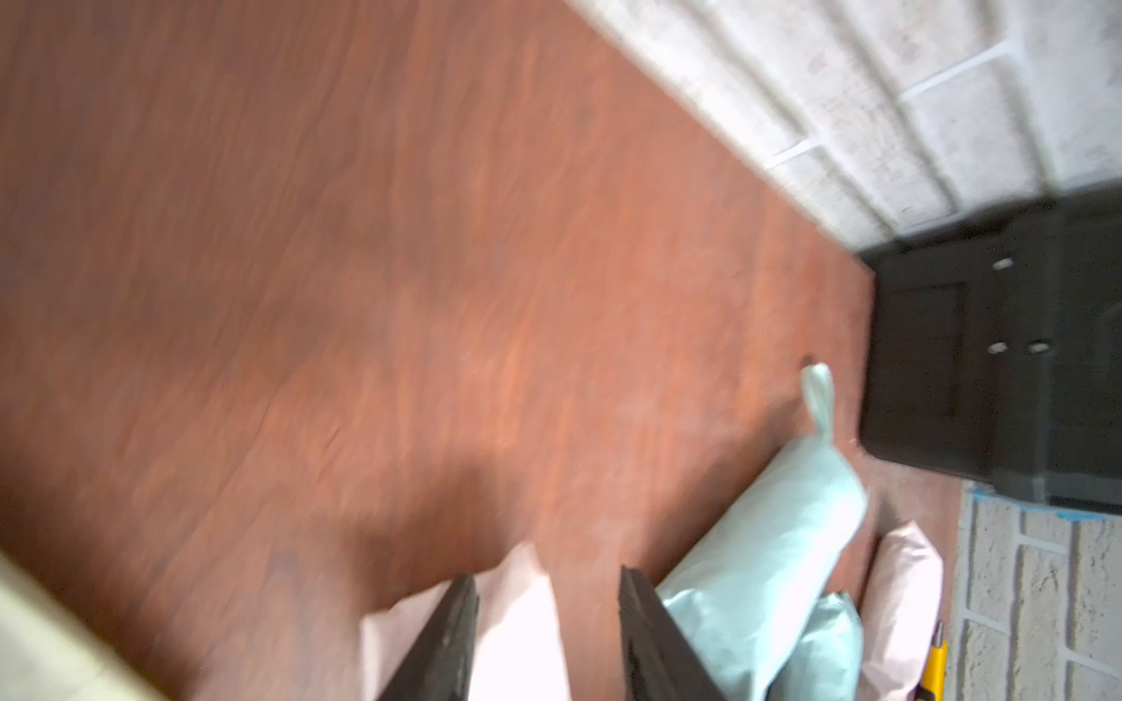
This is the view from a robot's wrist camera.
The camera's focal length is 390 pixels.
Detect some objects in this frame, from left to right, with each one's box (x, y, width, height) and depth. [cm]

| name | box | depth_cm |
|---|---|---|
| light blue bag | [657, 364, 210, 337] | 20.2 |
| light blue bag | [767, 592, 96, 109] | 28.0 |
| pale pink bag | [857, 522, 86, 179] | 36.2 |

